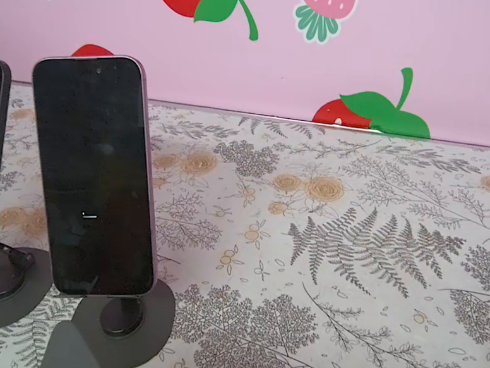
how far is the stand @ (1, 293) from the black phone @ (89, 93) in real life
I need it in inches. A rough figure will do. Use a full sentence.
From the black phone @ (89, 93) to the stand @ (1, 293) it is 8 inches.
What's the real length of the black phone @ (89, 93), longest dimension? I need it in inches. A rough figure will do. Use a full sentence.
The longest side of the black phone @ (89, 93) is approximately 6 inches.
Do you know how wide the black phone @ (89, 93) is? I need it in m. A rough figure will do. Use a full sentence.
The black phone @ (89, 93) measures 0.07 meters across.
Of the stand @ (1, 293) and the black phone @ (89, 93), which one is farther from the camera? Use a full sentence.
Between the black phone @ (89, 93) and the stand @ (1, 293), the one lying at greater depth is the stand.
